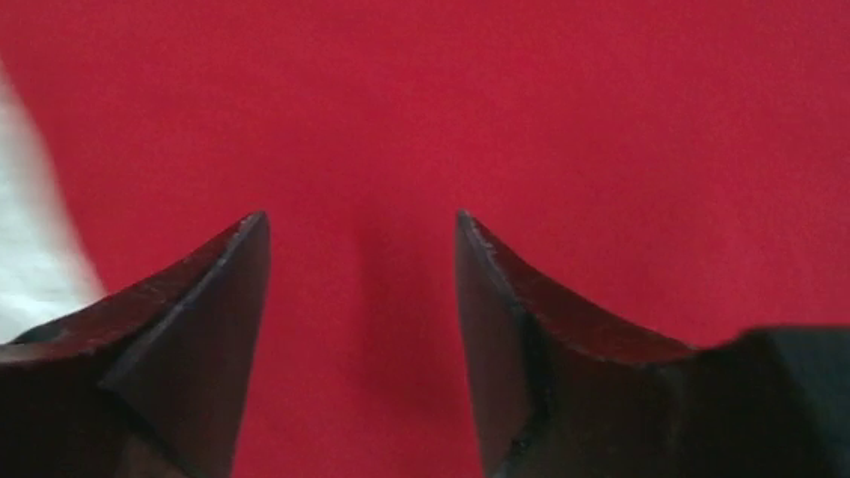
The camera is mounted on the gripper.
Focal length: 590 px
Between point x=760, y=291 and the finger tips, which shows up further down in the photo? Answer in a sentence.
In the photo, point x=760, y=291 appears further down.
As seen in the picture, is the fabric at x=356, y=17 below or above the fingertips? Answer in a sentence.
The fabric at x=356, y=17 appears above the fingertips in the picture.
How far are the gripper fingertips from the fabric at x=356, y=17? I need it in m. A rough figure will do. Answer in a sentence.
Right now, the fabric at x=356, y=17 is 0.09 m from the gripper tips.
